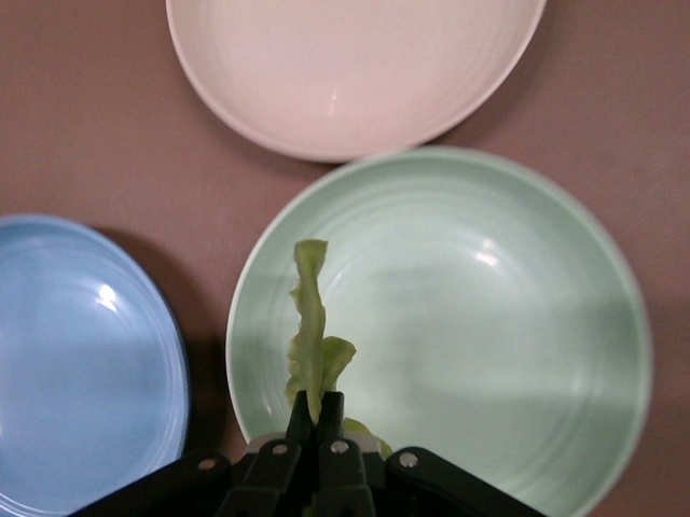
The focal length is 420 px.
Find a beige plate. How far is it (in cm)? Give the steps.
Pixel: (356, 65)
Endpoints: (190, 81), (502, 81)
Size in the image = 502 - 190 = 312 px
Real size ~ 16.6 cm
Depth = focal length * real size / size in the image = 420 * 16.6 / 312 = 22.3 cm
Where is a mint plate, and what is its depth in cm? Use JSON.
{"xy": [506, 323], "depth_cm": 21.7}
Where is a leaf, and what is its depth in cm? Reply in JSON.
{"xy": [311, 335], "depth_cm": 15.9}
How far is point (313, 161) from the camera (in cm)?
24.9
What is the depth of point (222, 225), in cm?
25.6
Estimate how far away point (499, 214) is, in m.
0.221
